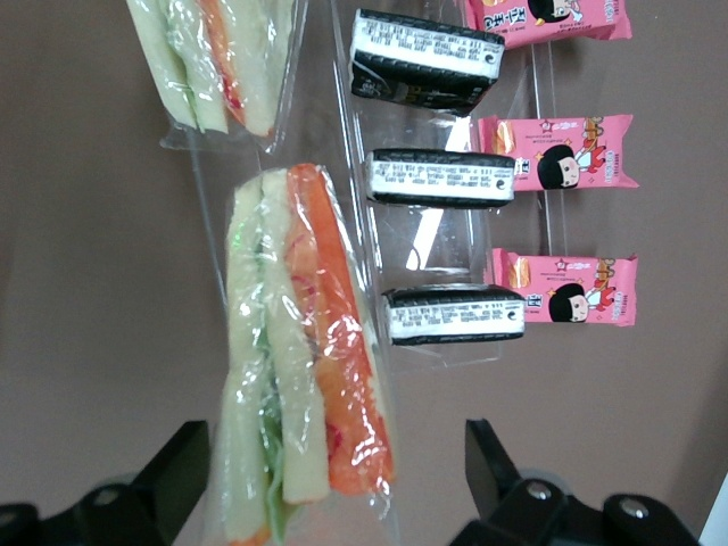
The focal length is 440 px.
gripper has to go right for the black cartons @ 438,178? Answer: Yes
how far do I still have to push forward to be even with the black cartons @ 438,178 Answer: About 7.6 centimeters
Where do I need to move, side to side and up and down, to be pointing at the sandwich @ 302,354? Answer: Left: 1.2 centimeters, up: 2.8 centimeters
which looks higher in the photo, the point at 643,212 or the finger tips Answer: The point at 643,212
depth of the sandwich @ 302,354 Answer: About 14.3 centimeters
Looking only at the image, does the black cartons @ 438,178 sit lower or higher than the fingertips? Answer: Higher
